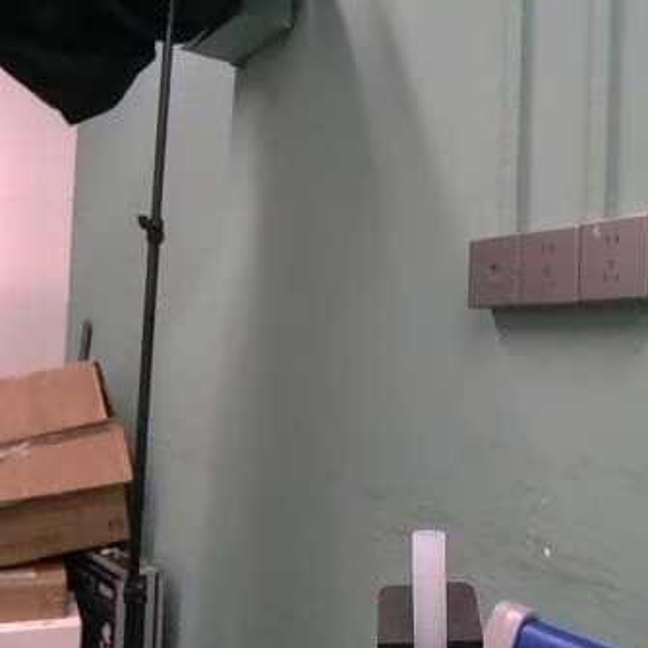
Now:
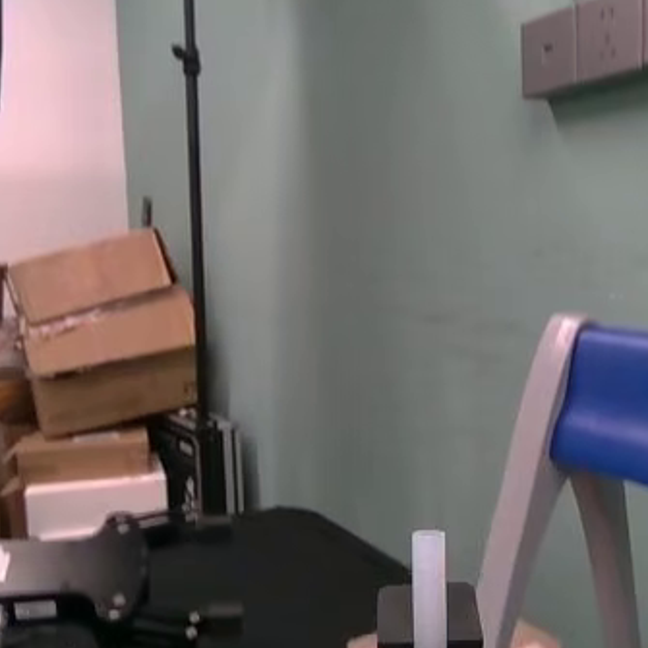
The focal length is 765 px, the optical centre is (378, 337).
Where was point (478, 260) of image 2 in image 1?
[418, 445]
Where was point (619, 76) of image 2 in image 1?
[557, 305]
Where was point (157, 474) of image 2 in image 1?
[72, 619]
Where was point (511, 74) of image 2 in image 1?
[458, 280]
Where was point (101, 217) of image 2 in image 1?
[38, 337]
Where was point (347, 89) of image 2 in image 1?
[301, 262]
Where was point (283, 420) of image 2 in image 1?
[210, 571]
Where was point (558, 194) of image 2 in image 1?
[496, 397]
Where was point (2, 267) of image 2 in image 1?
out of view
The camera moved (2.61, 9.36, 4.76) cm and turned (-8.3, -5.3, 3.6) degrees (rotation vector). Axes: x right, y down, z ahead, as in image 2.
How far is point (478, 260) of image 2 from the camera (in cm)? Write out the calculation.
Same point in image 1: (418, 445)
Lens distortion: small
Corrected for the turn = (418, 445) rotated by (8.3, 5.3, -3.6) degrees = (492, 329)
Parallax in y = 329 - 260 = 69 px
Pixels from centre = 329 - 337 = -8 px
Depth = (focal length * move down - pixels from centre * move ahead) / parallax = (765 * 9.36 - (-8) * 4.76) / 69 = (7160.4 - (-38.08)) / 69 = 7198.48 / 69 = 104.3 cm
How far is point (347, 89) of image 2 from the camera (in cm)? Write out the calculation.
Same point in image 1: (301, 262)
Lens distortion: small
Corrected for the turn = (301, 262) rotated by (8.3, 5.3, -3.6) degrees = (363, 151)
Parallax in y = 151 - 89 = 62 px
Pixels from centre = 151 - 337 = -186 px
Depth = (focal length * move down - pixels from centre * move ahead) / parallax = (765 * 9.36 - (-186) * 4.76) / 62 = (7160.4 - (-885.36)) / 62 = 8045.76 / 62 = 129.8 cm
